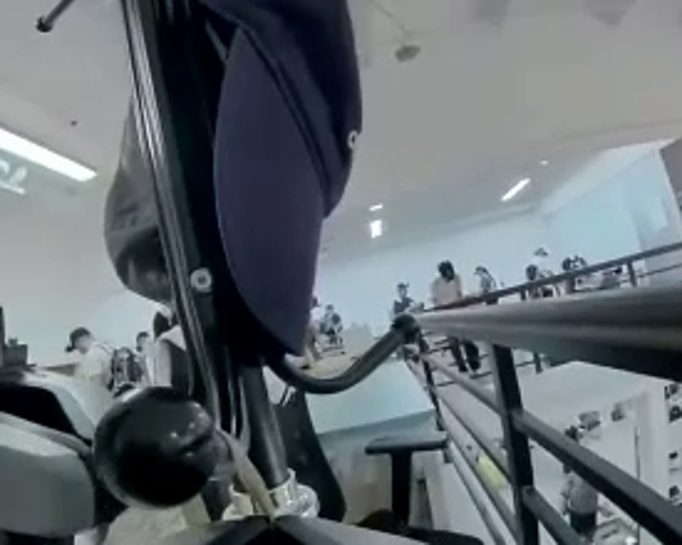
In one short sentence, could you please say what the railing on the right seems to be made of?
The railing seems to be made of dark metal.

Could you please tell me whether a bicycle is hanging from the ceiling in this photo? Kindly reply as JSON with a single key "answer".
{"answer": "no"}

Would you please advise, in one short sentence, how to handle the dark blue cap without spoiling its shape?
Please grip it gently by the edge of the brim, and avoid squeezing or bending it.

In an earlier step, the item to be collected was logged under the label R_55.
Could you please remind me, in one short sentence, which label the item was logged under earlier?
The item was logged under the label R_55.

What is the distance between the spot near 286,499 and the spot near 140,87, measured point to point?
23.4 centimetres

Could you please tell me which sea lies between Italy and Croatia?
The Adriatic Sea

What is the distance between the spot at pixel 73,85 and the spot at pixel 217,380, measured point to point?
356.8 centimetres

